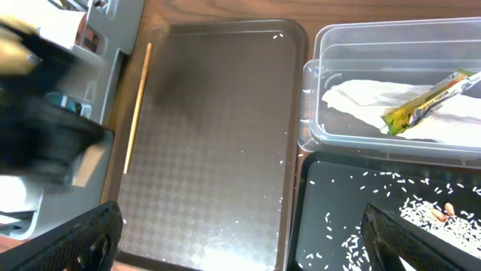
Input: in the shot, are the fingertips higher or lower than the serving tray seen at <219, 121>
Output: lower
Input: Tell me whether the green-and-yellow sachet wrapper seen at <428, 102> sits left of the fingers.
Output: no
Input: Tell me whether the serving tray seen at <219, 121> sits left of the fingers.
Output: yes
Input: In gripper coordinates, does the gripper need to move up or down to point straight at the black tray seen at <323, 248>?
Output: down
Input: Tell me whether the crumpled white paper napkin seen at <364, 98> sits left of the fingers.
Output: no
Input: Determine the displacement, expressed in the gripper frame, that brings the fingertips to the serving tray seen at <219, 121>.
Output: left by 3.3 cm; down by 7.3 cm; forward by 29.3 cm
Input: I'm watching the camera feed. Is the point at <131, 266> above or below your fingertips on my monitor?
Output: below
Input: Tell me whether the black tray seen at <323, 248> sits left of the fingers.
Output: no
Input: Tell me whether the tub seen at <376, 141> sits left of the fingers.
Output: no
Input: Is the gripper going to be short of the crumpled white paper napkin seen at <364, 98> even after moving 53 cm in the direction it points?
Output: no
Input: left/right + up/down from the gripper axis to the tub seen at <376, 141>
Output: right by 14.9 cm; down by 4.6 cm
